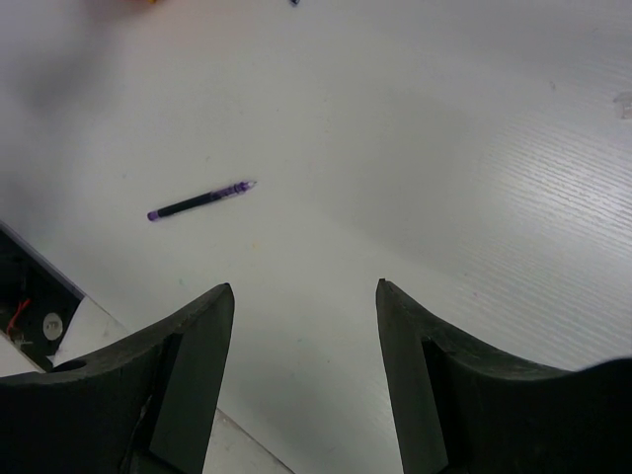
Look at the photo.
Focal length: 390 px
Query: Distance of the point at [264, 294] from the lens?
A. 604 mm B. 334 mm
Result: B
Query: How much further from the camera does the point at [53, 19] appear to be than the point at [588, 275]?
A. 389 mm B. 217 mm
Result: B
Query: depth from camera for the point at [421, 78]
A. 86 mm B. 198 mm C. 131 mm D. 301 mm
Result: D
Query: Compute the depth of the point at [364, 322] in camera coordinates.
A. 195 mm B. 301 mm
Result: B
